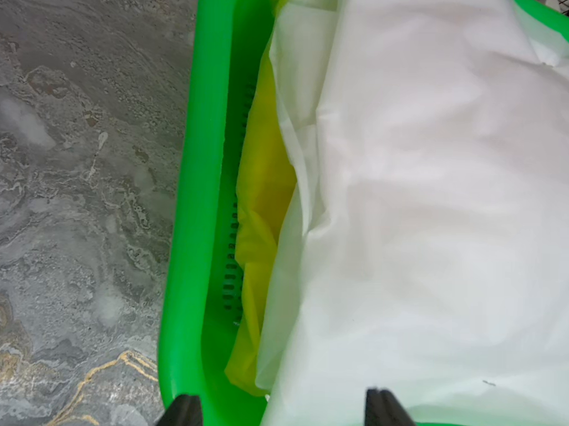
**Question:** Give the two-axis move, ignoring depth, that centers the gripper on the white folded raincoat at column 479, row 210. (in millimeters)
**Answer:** 87 mm to the right; 5 mm up

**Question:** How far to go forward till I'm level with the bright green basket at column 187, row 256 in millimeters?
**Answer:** 62 mm

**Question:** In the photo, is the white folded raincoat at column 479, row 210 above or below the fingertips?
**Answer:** above

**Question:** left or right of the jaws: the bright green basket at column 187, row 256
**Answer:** left

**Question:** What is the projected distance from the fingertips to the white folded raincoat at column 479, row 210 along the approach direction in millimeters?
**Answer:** 81 mm

